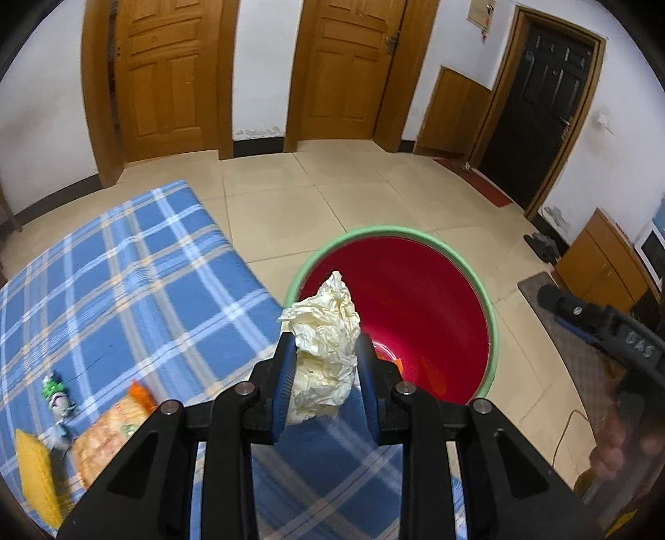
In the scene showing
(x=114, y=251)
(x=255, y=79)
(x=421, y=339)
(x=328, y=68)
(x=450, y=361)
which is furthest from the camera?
(x=328, y=68)

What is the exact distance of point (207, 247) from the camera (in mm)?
230

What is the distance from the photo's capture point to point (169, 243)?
0.226 metres

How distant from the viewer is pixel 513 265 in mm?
1224

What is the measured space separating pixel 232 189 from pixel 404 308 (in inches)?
46.68

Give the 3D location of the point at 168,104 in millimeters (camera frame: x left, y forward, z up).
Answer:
(1102, 1192, 1162)

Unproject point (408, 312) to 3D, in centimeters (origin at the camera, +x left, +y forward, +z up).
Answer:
(-12.9, 40.3, -6.2)

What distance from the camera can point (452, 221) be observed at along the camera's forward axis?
138.1 centimetres

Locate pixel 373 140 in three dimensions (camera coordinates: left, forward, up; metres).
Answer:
(-0.396, 2.060, 1.217)

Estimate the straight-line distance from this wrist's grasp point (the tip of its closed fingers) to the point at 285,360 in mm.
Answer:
44

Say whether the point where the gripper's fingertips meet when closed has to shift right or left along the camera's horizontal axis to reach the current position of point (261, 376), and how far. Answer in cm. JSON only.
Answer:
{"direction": "left", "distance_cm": 2.3}

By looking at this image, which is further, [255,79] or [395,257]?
[255,79]

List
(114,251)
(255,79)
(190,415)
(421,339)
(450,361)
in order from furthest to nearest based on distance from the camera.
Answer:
(255,79), (421,339), (450,361), (114,251), (190,415)

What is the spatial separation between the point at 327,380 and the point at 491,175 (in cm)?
282.3

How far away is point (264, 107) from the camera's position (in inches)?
51.80

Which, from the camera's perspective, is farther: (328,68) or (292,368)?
(328,68)

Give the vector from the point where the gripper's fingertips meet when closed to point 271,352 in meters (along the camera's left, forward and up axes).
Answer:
(0.041, 0.041, -0.020)

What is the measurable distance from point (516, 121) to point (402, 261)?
100.87 inches

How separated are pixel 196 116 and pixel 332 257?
175.4cm

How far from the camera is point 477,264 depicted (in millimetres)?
1162

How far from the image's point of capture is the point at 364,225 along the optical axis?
3.935 feet

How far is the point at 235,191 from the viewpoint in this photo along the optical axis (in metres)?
1.241

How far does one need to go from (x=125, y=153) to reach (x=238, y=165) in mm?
987

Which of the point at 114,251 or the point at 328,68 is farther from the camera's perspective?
the point at 328,68

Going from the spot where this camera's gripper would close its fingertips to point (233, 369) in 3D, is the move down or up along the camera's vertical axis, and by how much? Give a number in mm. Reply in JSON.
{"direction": "down", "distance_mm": 31}

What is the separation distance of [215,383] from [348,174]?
1559 millimetres

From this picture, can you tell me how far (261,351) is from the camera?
0.173 metres
